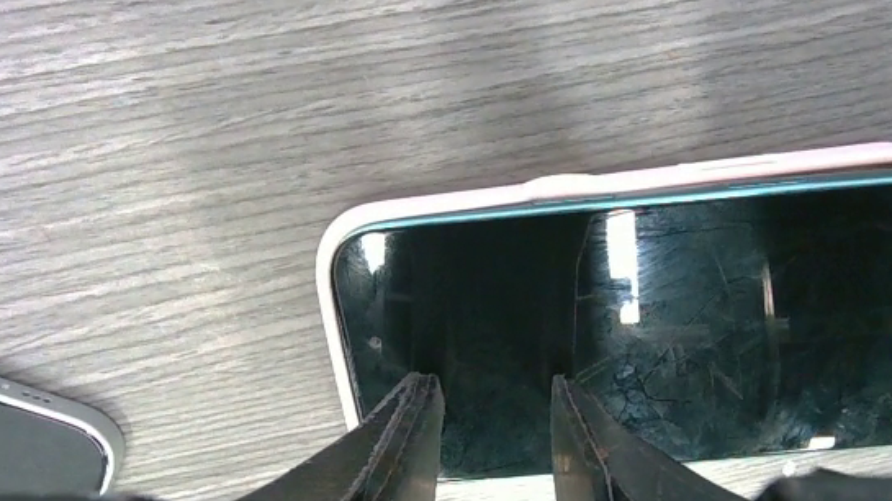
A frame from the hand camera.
Input: gripper to the phone @ (49, 442): go left or go right?
Output: Left
